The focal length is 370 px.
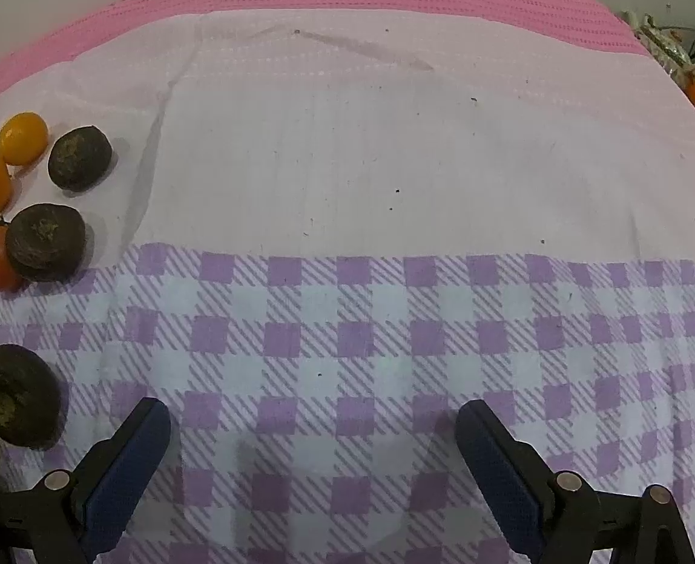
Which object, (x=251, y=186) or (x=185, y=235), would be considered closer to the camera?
(x=185, y=235)

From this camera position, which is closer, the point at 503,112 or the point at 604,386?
the point at 604,386

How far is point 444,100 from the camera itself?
179 millimetres

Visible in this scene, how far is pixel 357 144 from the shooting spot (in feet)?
0.545

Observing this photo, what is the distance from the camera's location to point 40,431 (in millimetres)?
94

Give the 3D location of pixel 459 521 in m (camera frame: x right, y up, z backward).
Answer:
(0.039, -0.077, -0.100)

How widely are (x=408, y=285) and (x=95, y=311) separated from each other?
126 millimetres

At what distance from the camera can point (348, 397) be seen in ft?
0.388

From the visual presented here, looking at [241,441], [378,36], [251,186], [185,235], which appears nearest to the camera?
[241,441]

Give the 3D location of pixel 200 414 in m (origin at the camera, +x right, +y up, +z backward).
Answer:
(-0.047, -0.043, -0.109)

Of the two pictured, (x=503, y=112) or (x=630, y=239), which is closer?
(x=630, y=239)

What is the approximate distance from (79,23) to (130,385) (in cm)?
46.1

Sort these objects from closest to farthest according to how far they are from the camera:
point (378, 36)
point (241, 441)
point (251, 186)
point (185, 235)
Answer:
point (241, 441), point (185, 235), point (251, 186), point (378, 36)

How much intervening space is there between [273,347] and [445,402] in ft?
0.202

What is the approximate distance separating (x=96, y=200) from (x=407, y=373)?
0.165 m

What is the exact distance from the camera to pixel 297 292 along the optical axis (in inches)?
5.25

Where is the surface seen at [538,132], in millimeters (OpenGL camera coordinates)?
(107, 82, -175)

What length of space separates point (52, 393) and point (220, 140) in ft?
0.444

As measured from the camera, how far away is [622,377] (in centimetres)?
12.1

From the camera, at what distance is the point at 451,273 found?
139mm

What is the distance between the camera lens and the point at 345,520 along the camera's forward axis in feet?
0.328

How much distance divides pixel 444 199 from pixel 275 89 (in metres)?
0.110

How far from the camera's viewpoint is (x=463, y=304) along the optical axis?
13.4 centimetres
